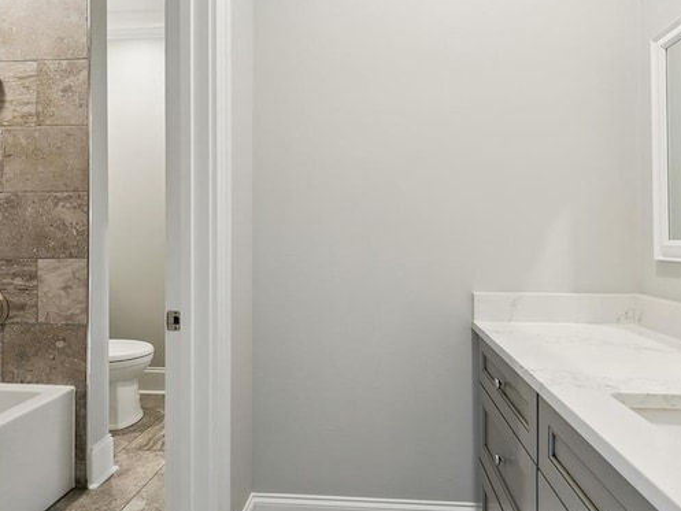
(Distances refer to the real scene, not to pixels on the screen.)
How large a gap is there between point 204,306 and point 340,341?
0.64m

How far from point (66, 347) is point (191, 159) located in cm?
132

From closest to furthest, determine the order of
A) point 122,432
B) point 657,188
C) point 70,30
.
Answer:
point 657,188
point 70,30
point 122,432

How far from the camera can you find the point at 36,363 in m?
2.07

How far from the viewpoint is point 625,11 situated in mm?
1689

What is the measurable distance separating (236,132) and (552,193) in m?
1.15

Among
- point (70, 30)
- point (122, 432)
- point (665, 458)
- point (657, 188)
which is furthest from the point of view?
point (122, 432)

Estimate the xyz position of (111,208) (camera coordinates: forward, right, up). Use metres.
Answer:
(3.28, -1.61, 0.33)

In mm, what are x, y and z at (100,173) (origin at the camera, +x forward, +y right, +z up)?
(2081, -1069, 366)

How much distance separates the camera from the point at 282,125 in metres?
1.78

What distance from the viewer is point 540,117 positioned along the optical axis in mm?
1713

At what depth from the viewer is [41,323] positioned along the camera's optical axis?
207cm

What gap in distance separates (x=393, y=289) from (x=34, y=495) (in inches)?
63.1

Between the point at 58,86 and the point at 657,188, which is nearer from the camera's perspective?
the point at 657,188

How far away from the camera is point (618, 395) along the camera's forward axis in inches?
36.3

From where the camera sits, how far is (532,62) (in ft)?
5.62

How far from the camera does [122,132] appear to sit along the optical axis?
3.28 m

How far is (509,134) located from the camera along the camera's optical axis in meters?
1.72

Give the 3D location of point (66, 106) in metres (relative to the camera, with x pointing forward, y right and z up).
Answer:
(2.04, -1.20, 0.65)

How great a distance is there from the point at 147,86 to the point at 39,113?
133cm

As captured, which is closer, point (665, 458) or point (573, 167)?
point (665, 458)

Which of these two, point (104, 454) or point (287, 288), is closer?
point (287, 288)

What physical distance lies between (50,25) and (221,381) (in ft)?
5.87
